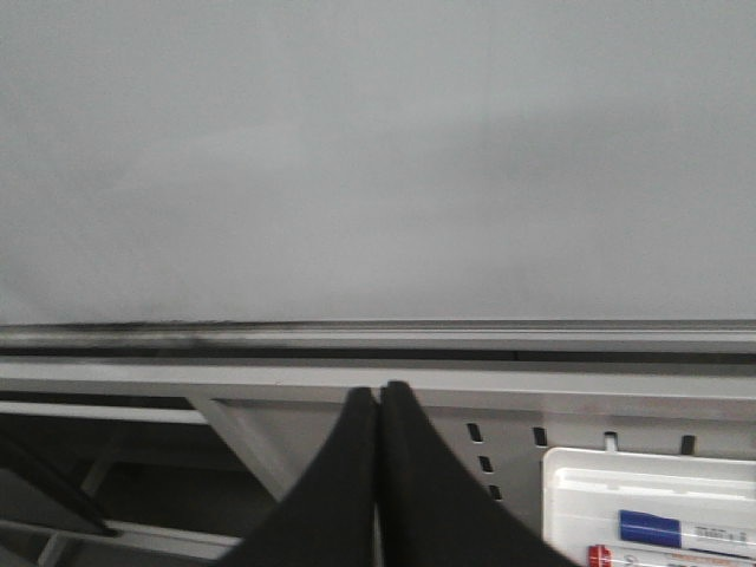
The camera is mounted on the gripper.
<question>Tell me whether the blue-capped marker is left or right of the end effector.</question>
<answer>Right.</answer>
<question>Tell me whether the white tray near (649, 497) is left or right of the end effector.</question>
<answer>Right.</answer>
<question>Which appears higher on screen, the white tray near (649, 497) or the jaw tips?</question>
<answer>The jaw tips.</answer>
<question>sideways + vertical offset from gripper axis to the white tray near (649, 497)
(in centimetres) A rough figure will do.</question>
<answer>Right: 16 cm, then down: 17 cm.</answer>
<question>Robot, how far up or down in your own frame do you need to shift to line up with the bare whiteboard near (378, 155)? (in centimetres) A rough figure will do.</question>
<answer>Up: 3 cm.</answer>
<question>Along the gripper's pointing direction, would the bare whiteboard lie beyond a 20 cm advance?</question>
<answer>No.</answer>
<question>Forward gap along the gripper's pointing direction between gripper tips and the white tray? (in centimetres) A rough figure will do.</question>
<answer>About 17 cm.</answer>
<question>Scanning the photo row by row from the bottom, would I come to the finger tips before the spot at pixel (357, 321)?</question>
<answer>Yes.</answer>
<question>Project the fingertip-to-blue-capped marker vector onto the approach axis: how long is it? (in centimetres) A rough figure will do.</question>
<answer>About 15 cm.</answer>
